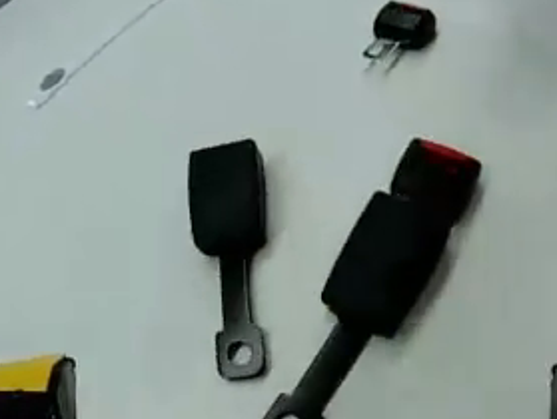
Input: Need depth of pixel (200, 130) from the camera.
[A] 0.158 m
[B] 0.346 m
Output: [B]
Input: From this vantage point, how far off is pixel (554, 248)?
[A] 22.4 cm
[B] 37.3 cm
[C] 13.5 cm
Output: [A]
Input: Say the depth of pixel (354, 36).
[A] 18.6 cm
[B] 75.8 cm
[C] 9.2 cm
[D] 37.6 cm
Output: [D]
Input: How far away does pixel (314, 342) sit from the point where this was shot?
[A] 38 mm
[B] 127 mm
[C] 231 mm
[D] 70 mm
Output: [C]
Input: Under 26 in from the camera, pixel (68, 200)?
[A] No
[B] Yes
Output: [B]
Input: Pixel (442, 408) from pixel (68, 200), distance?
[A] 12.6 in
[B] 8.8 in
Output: [A]
